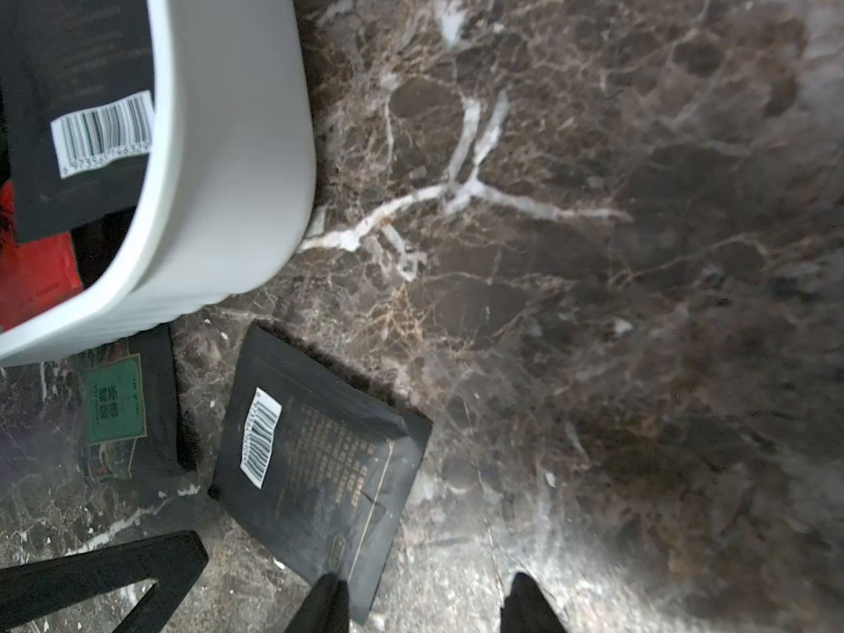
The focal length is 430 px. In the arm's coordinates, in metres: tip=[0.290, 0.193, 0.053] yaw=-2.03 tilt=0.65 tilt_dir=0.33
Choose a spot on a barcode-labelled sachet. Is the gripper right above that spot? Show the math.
Barcode-labelled sachet: pixel (105, 133)
Going straight down, the gripper lands at: (484, 518)
Offset right in the image ≈ -0.099 m
Offset up in the image ≈ 0.107 m
Image right, in the arm's axes = (cos(yaw), sin(yaw)) = (cos(-2.03), sin(-2.03)) = (-0.443, -0.896)
Image up, in the arm's axes = (-sin(yaw), cos(yaw)) = (0.896, -0.443)
Move = offset right × image right + offset up × image up = -0.099 × (-0.443, -0.896) + 0.107 × (0.896, -0.443) = (0.140, 0.041) m
Goal = tip + move = (0.290, 0.193) + (0.140, 0.041) = (0.430, 0.234) m
Distance to move = √(0.140² + 0.041²) = 0.146 m
Lined up (within 0.02 m)? 0.146 ≥ 0.02, so no
